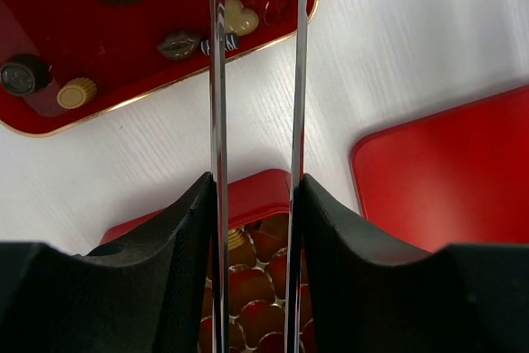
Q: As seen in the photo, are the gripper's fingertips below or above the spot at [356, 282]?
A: above
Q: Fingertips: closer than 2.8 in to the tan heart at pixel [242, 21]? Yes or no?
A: no
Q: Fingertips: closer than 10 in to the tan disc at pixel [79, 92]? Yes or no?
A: yes
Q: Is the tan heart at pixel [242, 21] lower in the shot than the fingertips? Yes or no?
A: no
